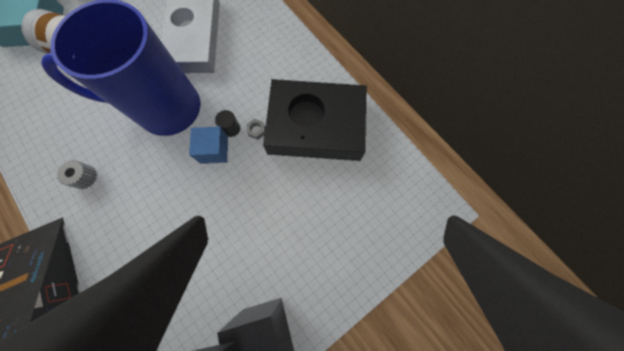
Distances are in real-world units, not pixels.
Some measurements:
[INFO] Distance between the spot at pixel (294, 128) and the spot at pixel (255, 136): 1.9 inches
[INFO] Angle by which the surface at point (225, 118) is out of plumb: 90°
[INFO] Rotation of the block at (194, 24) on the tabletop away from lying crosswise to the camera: 89°
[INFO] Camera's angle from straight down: 15°
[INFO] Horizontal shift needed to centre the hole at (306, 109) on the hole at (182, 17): 7.7 inches
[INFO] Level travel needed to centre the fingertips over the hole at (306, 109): 5.3 inches
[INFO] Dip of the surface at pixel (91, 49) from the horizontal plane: 90°
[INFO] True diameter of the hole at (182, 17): 1.1 inches
